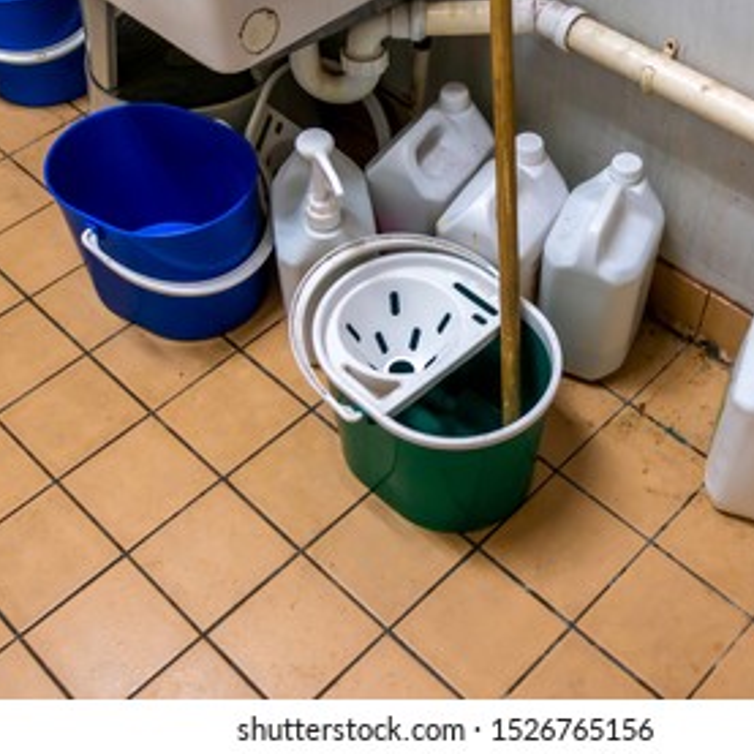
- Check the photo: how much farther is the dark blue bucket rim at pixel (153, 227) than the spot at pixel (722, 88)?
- About 44 centimeters
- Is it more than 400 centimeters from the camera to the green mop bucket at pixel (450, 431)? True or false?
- False
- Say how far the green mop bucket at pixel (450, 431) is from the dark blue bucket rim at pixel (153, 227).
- About 56 centimeters
